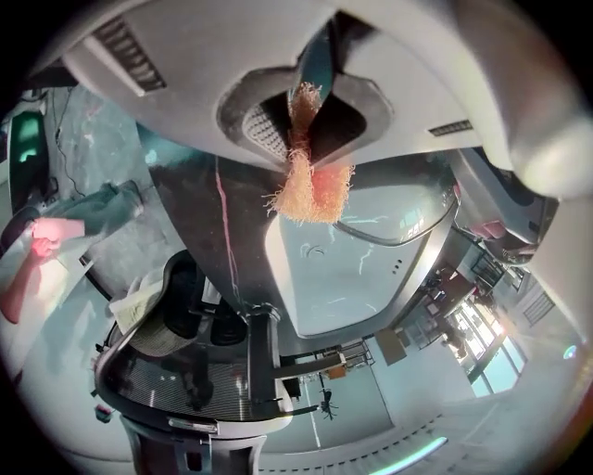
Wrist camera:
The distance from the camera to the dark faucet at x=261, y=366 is 17 centimeters.
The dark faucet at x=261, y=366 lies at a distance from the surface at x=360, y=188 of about 28 centimeters.
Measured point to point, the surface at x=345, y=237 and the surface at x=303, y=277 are 16 centimeters apart.
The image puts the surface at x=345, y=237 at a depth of 37 centimeters.
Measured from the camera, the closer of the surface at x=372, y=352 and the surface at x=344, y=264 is the surface at x=344, y=264.
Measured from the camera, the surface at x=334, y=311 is 41 centimeters away.
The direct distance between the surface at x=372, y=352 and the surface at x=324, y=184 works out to 448 centimeters.
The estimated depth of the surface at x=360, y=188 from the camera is 14 centimeters.
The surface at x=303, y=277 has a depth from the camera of 40 centimeters.
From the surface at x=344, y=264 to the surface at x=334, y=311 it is 16 centimeters.
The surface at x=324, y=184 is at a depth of 11 centimeters.
